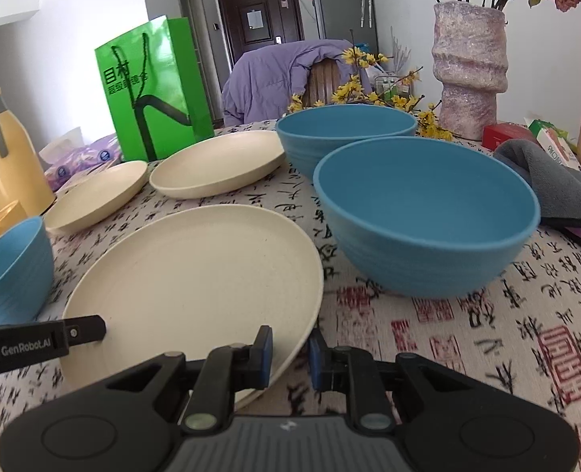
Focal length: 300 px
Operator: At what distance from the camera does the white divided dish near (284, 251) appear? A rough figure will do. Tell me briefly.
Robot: The camera can't see the white divided dish from here.
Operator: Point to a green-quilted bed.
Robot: I can't see the green-quilted bed here.
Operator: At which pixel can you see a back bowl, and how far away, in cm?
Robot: (345, 129), 34 centimetres
